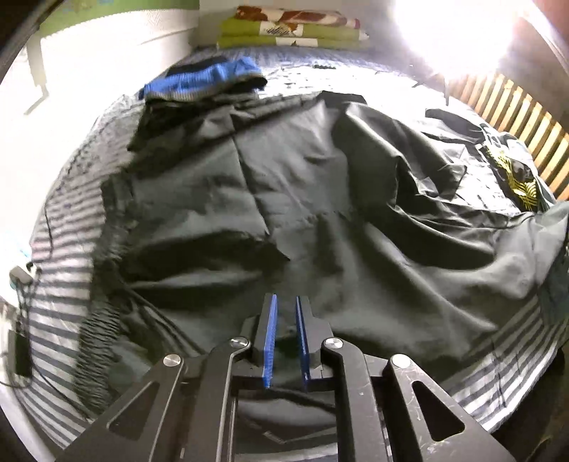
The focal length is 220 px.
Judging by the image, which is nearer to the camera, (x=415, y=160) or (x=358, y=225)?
(x=358, y=225)

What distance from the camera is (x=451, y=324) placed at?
14.4 centimetres

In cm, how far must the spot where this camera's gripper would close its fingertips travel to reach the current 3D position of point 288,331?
4.1

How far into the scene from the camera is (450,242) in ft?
0.630

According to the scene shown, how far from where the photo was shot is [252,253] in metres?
0.187

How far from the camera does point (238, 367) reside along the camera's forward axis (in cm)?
6.8

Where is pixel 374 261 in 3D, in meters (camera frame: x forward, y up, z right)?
(0.181, -0.017, 0.078)

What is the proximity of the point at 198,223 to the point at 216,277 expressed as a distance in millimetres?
57

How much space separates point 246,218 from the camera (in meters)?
0.203

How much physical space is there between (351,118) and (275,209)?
194 mm

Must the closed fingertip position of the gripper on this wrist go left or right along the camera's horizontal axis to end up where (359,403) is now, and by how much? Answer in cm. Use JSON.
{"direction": "right", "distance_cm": 2.1}

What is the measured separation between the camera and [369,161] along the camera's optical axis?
225 mm

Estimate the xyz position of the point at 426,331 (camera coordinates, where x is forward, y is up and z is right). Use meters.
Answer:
(0.144, -0.074, 0.118)

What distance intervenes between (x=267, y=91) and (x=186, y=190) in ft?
1.146

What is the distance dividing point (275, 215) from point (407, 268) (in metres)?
0.132

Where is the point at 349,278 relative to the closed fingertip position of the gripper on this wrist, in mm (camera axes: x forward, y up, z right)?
(47, 4, 55)

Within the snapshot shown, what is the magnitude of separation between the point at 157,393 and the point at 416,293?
19.1 cm

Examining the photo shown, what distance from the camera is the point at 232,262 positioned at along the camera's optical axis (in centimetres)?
18.3

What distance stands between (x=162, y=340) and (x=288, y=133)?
279 mm

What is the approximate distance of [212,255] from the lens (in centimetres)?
18.5

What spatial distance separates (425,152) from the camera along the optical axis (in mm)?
265

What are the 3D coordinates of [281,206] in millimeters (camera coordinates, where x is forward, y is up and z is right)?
(214, 35, -3)

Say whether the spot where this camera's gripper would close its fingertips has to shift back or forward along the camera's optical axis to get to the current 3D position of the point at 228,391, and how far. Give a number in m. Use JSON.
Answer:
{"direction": "back", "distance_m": 0.078}

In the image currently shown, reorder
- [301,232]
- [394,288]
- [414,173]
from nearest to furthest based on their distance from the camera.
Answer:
[394,288] < [301,232] < [414,173]

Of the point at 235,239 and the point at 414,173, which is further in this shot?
the point at 414,173

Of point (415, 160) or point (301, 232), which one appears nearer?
point (301, 232)

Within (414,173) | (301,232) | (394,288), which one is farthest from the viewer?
(414,173)
